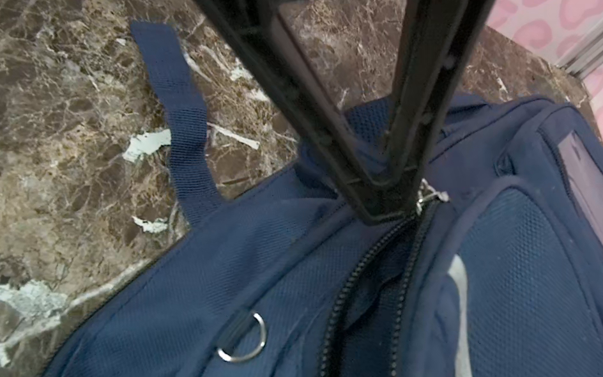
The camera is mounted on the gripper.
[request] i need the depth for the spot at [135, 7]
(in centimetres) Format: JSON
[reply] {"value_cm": 31.2}
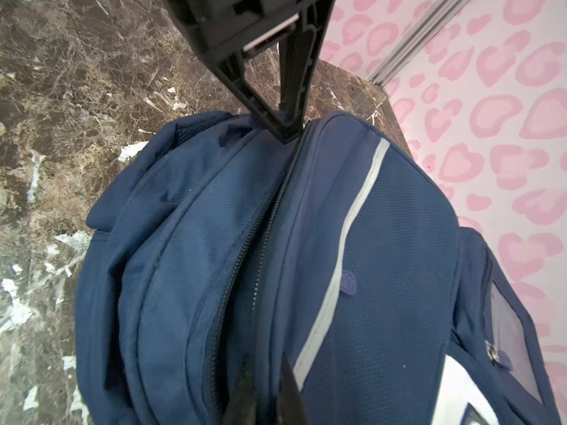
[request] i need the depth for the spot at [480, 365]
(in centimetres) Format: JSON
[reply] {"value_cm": 19.1}
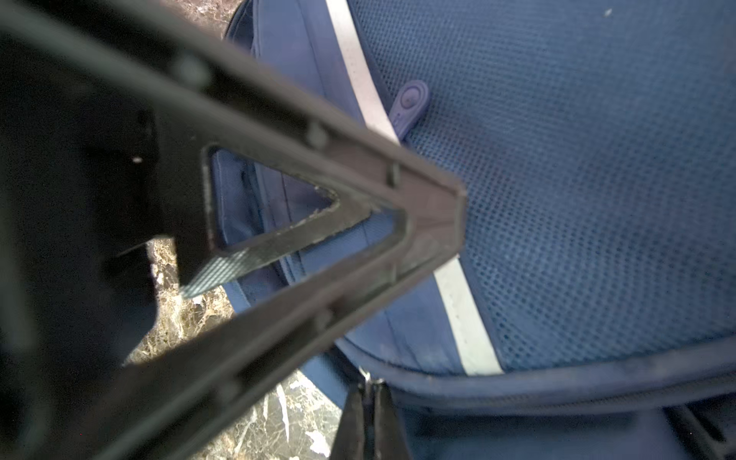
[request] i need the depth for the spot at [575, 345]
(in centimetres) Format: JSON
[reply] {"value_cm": 6.6}
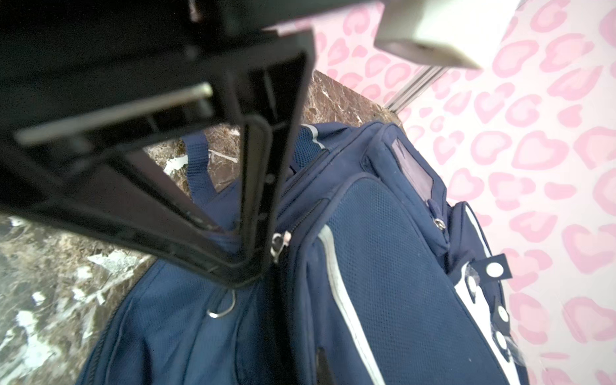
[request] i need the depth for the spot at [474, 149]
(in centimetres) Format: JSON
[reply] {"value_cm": 50.7}
